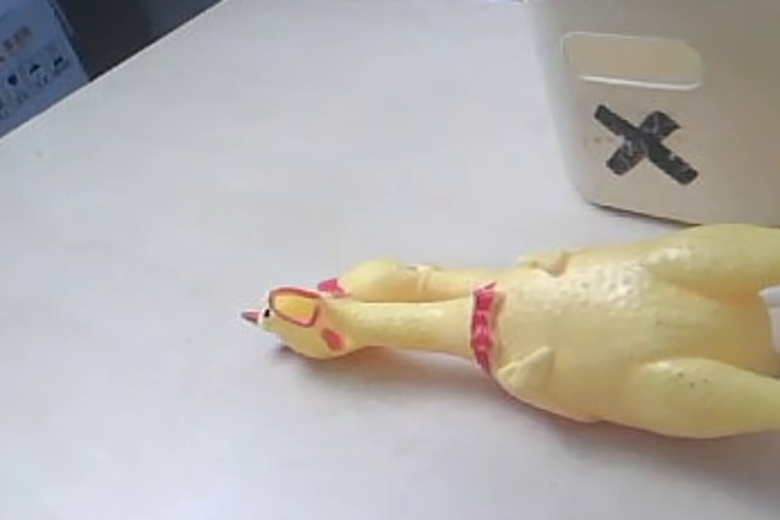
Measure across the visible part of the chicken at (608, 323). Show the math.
Physical span ≈ 7.8 cm
Edge pixels: (608, 247), (608, 421)
Span in the image = 421 − 247 = 174 px
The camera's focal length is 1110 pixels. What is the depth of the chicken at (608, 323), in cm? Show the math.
Depth = focal length × physical span ÷ span in the image = 1110 × 7.8 ÷ 174 = 49.8 cm
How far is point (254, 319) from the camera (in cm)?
65.6
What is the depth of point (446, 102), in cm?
85.3
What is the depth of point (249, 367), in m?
0.656
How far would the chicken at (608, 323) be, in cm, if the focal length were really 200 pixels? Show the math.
Depth = focal length × physical span ÷ span in the image = 200 × 7.8 ÷ 174 = 9.0 cm
